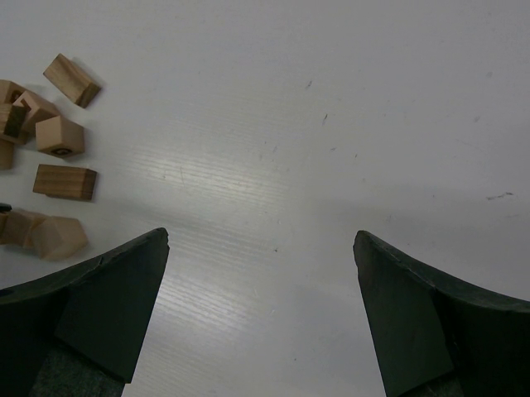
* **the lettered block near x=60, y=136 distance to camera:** 0.308 m
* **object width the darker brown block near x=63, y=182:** 0.031 m
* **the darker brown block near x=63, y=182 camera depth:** 0.316 m
